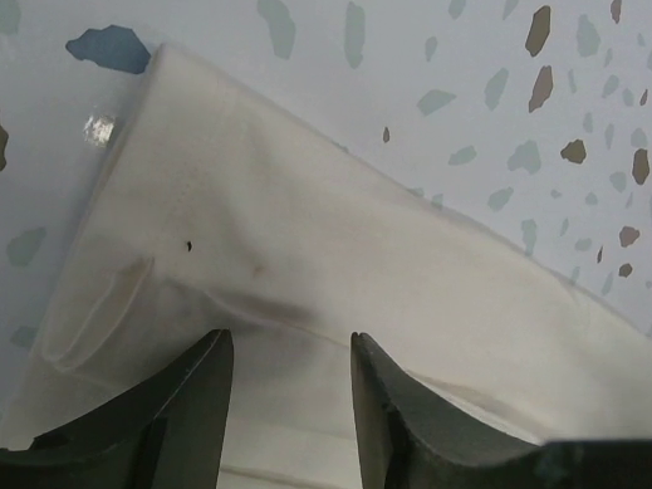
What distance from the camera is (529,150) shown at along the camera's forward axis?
214 millimetres

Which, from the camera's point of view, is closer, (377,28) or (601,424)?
(377,28)

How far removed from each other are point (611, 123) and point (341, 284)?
0.549 feet

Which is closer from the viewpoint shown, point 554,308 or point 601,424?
point 554,308

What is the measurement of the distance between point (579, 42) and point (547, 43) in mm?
23

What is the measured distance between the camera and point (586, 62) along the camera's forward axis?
22.2cm

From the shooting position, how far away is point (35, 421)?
12.9cm

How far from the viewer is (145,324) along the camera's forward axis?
139 millimetres

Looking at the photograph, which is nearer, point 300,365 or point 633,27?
point 300,365

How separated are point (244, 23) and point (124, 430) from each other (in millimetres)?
113

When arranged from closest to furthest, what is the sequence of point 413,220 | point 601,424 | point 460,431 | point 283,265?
point 460,431, point 283,265, point 413,220, point 601,424

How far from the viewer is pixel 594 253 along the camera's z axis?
0.847ft

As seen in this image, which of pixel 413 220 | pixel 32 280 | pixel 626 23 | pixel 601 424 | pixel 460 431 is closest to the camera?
pixel 460 431

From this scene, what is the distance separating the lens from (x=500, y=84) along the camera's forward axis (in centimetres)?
19.7

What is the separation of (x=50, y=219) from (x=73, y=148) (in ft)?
0.06

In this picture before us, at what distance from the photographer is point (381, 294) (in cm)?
18.4

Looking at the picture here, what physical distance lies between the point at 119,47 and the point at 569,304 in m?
0.22

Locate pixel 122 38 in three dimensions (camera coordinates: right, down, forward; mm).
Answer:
(-52, -52, 124)

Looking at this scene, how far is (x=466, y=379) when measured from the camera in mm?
219

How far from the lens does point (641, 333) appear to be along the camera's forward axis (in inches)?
11.47

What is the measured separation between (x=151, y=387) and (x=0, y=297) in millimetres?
57

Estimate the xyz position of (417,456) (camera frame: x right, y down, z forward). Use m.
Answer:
(0.011, 0.027, 0.061)

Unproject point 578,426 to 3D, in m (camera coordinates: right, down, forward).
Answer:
(0.144, 0.104, 0.276)
